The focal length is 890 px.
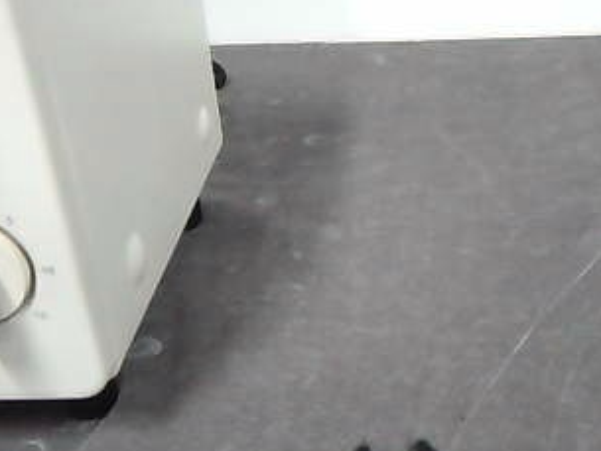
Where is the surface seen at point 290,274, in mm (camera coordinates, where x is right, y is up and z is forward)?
(-4, -23, 412)

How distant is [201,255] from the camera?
0.435m

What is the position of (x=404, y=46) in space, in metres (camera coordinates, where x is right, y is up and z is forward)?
(0.083, 0.142, 0.702)

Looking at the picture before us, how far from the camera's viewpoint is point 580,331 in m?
0.356

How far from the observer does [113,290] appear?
11.95 inches

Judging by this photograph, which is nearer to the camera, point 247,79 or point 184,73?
point 184,73

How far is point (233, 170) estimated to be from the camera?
51.6 centimetres

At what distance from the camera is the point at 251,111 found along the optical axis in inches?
23.43

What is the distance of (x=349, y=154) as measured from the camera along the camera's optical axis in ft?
1.724

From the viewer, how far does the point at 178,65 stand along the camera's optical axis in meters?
0.388

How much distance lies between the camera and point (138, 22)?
33.7 cm

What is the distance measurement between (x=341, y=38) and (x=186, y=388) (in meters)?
0.435

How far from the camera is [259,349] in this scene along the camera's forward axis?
36.2cm

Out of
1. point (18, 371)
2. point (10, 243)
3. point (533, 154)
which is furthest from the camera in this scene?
point (533, 154)

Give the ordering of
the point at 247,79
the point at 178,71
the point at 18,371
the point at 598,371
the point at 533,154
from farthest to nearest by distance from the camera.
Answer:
the point at 247,79, the point at 533,154, the point at 178,71, the point at 598,371, the point at 18,371

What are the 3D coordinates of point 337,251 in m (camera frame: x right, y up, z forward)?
(0.018, -0.012, 0.427)

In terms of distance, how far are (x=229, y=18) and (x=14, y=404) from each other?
1.440 ft

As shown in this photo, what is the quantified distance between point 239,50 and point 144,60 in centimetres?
37.7

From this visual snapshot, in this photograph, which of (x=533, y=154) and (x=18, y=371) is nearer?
(x=18, y=371)

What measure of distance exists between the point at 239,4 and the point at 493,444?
49.0 cm

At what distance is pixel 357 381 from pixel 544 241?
0.455 feet

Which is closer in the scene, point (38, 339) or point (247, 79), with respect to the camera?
point (38, 339)

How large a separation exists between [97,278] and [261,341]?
0.097 m
